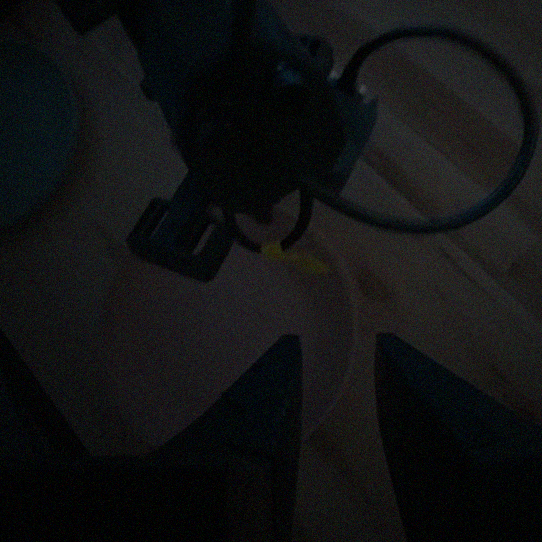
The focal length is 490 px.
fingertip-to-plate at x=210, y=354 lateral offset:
7.7 cm to the left
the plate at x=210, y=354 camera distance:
38.1 cm
